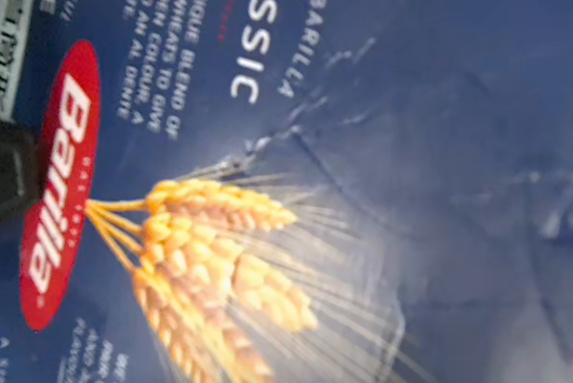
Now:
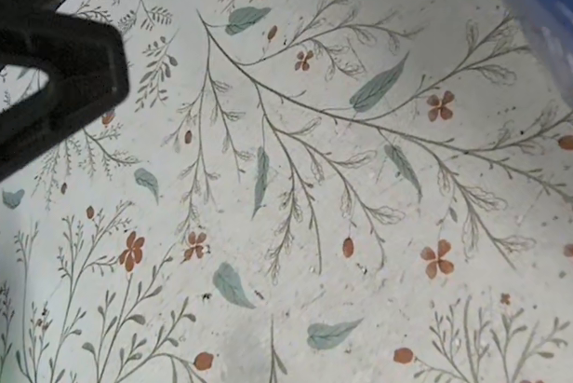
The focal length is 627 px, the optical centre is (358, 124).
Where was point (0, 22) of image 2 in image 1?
moved
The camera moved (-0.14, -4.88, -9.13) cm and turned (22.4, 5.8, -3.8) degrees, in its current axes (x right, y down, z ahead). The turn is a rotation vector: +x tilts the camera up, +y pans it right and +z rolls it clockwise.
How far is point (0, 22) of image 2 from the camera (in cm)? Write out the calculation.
Same point in image 1: it moved, so can't triangulate
Depth by eye ≈ 11.1 cm
